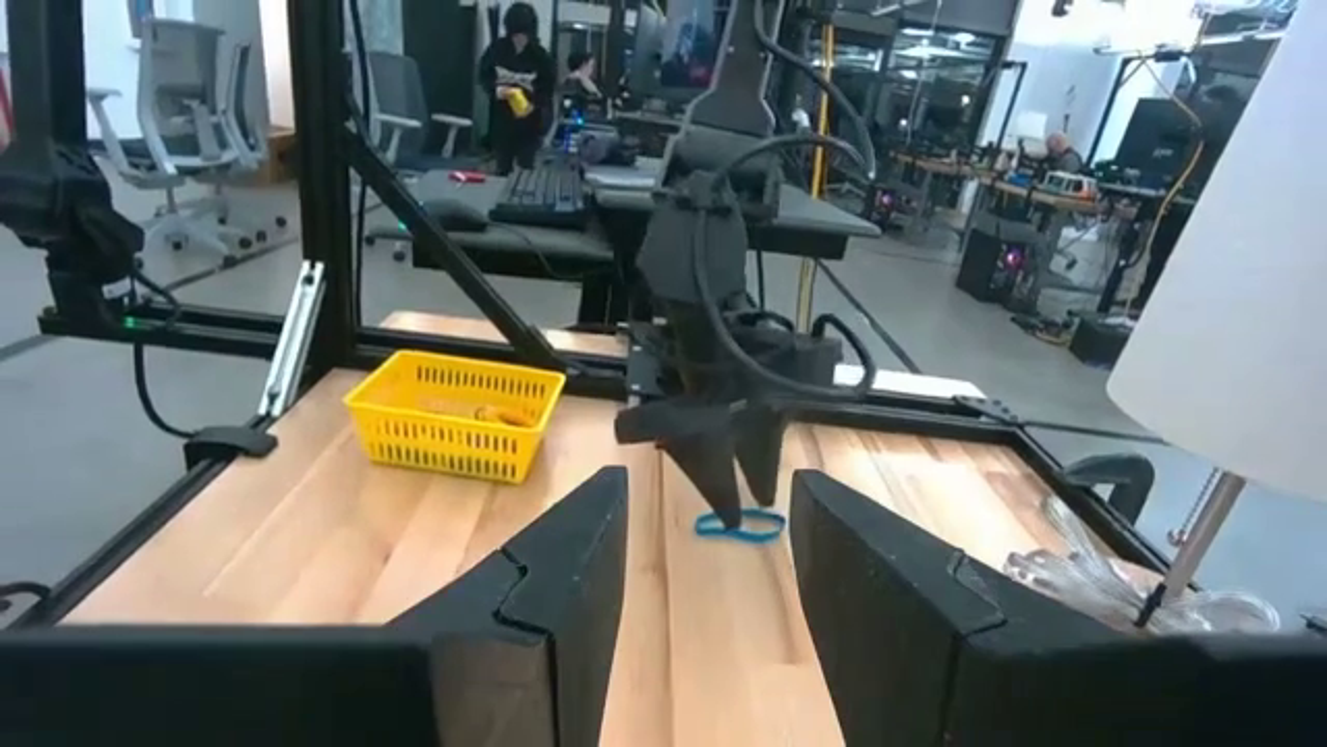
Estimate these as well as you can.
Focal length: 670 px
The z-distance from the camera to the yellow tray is 20.2 inches.
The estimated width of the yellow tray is 6.1 inches.
